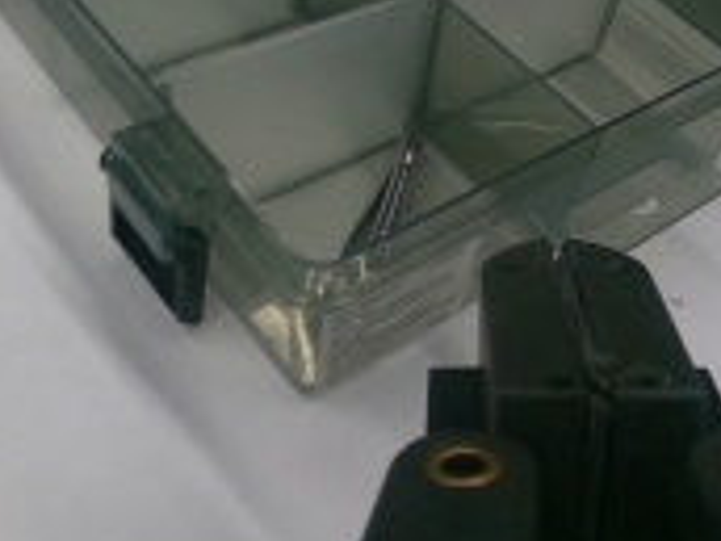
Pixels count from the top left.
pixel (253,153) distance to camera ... 18.8 centimeters
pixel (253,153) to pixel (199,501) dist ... 6.9 centimeters
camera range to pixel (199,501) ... 16.1 centimeters
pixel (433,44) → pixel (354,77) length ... 2.0 centimeters
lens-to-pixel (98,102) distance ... 18.9 centimeters
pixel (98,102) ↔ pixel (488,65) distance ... 7.8 centimeters
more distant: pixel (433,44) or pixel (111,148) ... Pixel (433,44)
